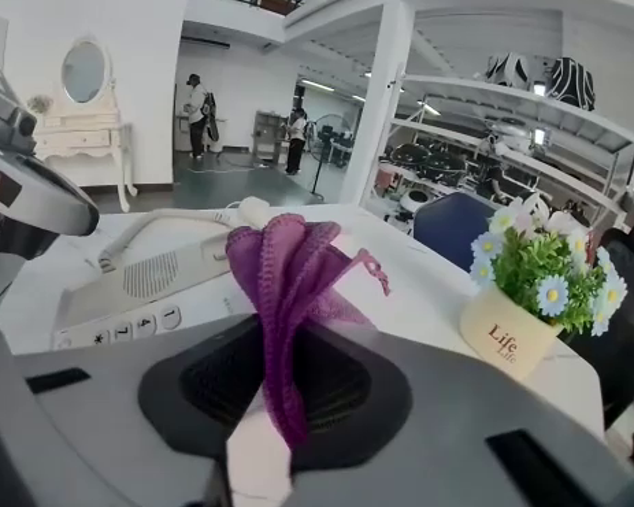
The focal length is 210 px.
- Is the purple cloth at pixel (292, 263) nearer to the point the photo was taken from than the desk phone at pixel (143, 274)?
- yes
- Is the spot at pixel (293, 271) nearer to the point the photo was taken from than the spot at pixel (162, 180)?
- yes
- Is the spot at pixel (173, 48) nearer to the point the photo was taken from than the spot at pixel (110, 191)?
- yes
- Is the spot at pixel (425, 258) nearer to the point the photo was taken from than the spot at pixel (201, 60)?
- yes
